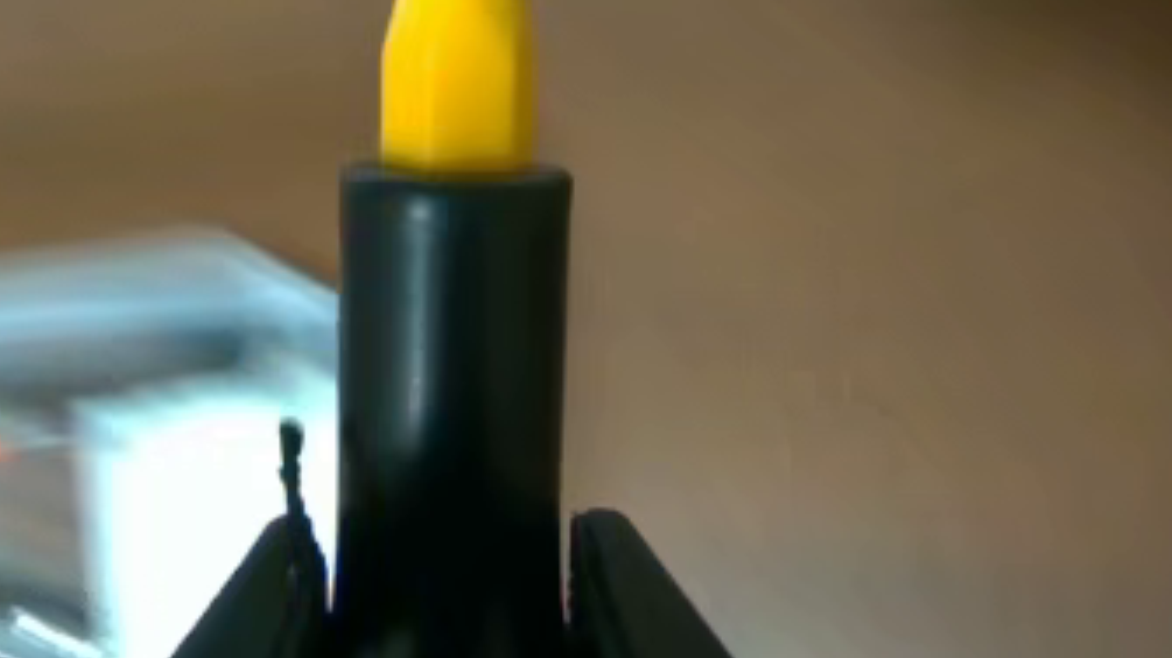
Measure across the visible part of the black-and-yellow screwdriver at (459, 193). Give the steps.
Actual span ≈ 1.6 cm
Edges: (345, 192), (569, 195)
Span in pixels = √((569 - 345)² + (195 - 192)²) = 224 px
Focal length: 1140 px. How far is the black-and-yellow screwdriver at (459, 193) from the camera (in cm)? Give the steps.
Depth = focal length · actual span / span in pixels = 1140 · 1.6 / 224 = 8.1 cm
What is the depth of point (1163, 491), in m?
0.260
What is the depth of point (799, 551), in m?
0.284
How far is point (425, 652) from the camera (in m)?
0.079
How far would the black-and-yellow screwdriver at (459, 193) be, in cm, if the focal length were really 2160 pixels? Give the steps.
Depth = focal length · actual span / span in pixels = 2160 · 1.6 / 224 = 15.4 cm
